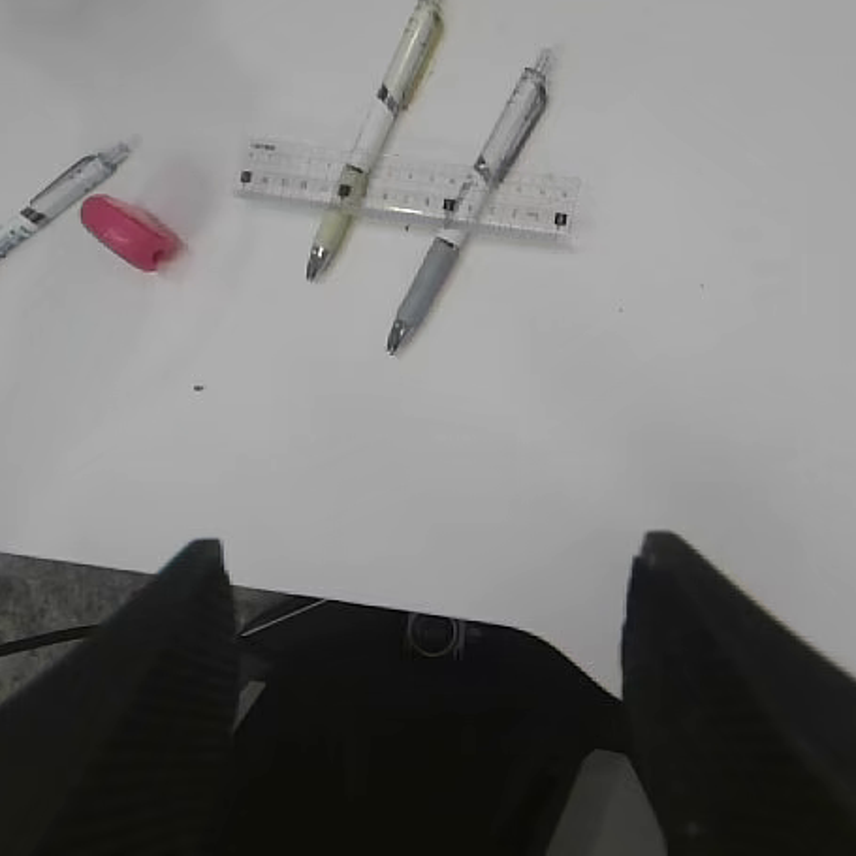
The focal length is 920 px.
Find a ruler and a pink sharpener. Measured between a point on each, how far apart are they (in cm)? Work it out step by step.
Ruler: at (414, 187), depth: about 41.4 cm
Pink sharpener: at (128, 232), depth: about 42.3 cm
Difference across the image: about 13.2 cm
Depth difference = 42.3 - 41.4 = 0.9 cm
Distance = sqrt(difference across the image^2 + depth difference^2) = sqrt(13.2^2 + 0.9^2) = 13.2 cm
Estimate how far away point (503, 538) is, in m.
0.391
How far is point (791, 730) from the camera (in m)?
0.075
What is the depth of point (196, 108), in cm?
45.9
